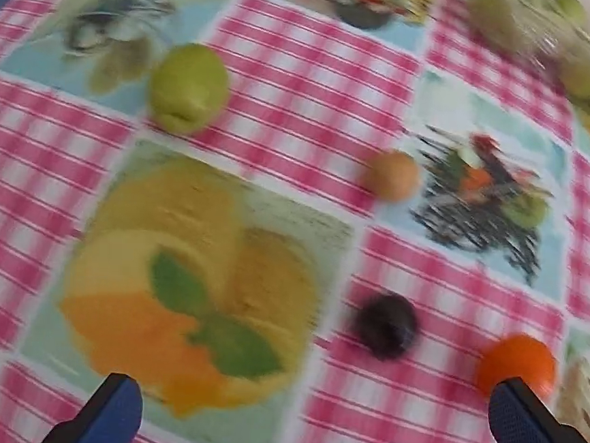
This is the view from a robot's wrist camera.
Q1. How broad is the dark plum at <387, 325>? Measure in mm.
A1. 26

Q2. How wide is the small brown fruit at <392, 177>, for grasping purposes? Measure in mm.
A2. 26

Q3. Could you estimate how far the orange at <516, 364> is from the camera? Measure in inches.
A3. 5.9

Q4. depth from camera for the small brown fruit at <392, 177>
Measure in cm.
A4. 18.1

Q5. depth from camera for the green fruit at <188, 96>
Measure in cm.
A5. 16.3

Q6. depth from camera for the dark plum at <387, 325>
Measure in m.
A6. 0.153

